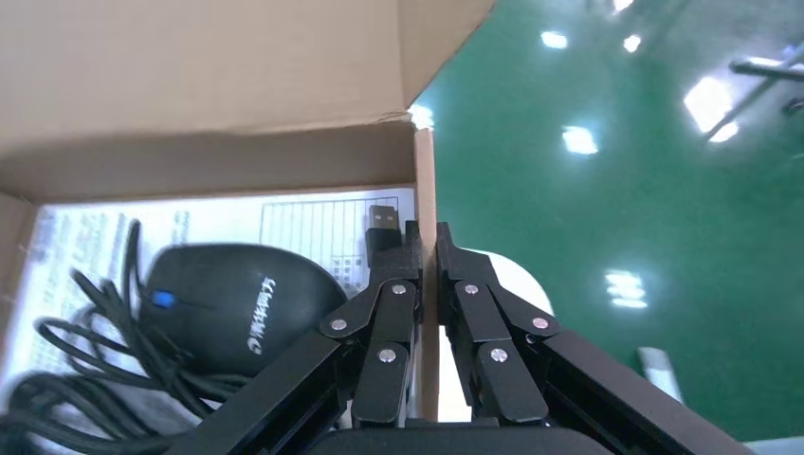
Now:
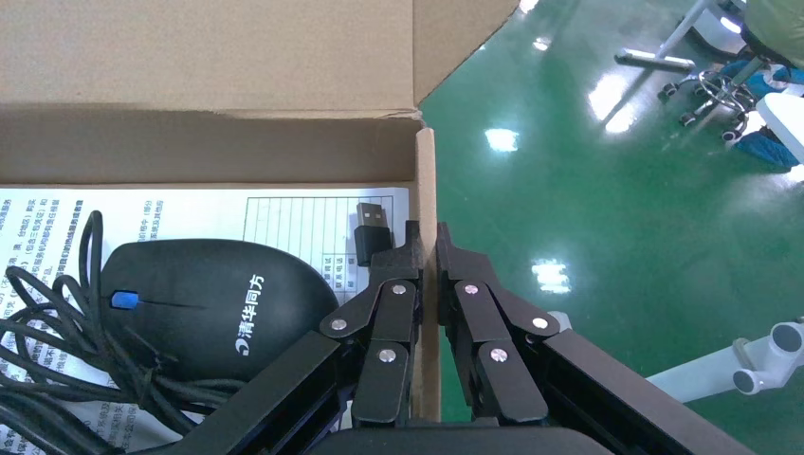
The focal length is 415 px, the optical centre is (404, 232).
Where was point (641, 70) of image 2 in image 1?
[762, 80]
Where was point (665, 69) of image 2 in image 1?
[793, 79]
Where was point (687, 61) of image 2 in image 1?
out of view
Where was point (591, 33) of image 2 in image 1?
[702, 43]
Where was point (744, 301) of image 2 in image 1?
out of view
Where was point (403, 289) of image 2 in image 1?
on the gripper
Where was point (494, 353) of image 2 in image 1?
on the gripper
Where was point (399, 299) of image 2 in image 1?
on the gripper
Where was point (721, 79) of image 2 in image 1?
out of view
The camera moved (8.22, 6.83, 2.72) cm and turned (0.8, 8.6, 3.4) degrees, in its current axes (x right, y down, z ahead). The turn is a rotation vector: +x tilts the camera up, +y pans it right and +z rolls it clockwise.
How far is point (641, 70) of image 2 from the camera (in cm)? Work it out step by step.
In image 1: (762, 80)
Lens distortion: small
Corrected for the turn = (762, 80) rotated by (-0.8, -8.6, -3.4) degrees = (656, 85)
Parallax in x = 656 − 641 = 15 px
Pixels from centre = 656 − 404 = 252 px
Depth = (focal length × move right − pixels from centre × move ahead) ÷ parallax = (415 × 8.22 − 252 × 2.72) ÷ 15 = (3411.3 − 685.44) ÷ 15 = 2725.86 ÷ 15 = 181.7 cm
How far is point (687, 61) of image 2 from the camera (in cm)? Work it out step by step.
In image 1: out of view, so can't triangulate
Depth by eye ≈ 186.7 cm
